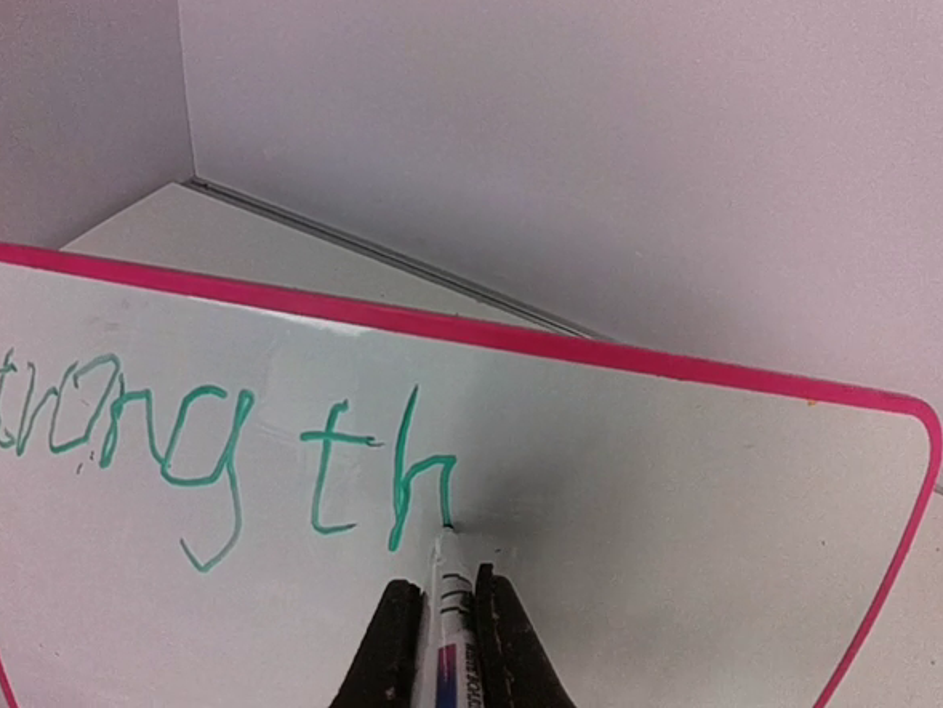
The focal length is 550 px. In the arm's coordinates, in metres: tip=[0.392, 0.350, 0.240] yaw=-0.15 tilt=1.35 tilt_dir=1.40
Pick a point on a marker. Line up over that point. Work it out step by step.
Marker: at (458, 675)
Spot straight below the gripper: (456, 602)
Gap right in the picture ≈ -0.002 m
Gap up in the picture ≈ -0.021 m
Picture right, in the arm's axes = (cos(yaw), sin(yaw)) = (cos(-0.15), sin(-0.15)) = (0.989, -0.149)
Picture up, in the arm's axes = (-sin(yaw), cos(yaw)) = (0.149, 0.989)
Move = gap right × picture right + gap up × picture up = -0.002 × (0.989, -0.149) + (-0.021) × (0.149, 0.989) = (-0.005, -0.020) m
Goal = tip + move = (0.392, 0.350) + (-0.005, -0.020) = (0.387, 0.330) m
Length of the move = √((-0.005)² + (-0.020)²) = 0.021 m
Lined up already (within 0.02 m)? 0.021 ≥ 0.02, so no
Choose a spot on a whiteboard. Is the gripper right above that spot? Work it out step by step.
Whiteboard: at (208, 463)
Spot straight below the gripper: (456, 602)
Gap right in the picture ≈ -0.063 m
Gap up in the picture ≈ 0.041 m
Picture right, in the arm's axes = (cos(yaw), sin(yaw)) = (cos(-0.15), sin(-0.15)) = (0.989, -0.149)
Picture up, in the arm's axes = (-sin(yaw), cos(yaw)) = (0.149, 0.989)
Move = gap right × picture right + gap up × picture up = -0.063 × (0.989, -0.149) + 0.041 × (0.149, 0.989) = (-0.056, 0.050) m
Goal = tip + move = (0.392, 0.350) + (-0.056, 0.050) = (0.336, 0.400) m
Length of the move = √((-0.056)² + 0.050²) = 0.075 m
Lined up (within 0.02 m)? 0.075 ≥ 0.02, so no
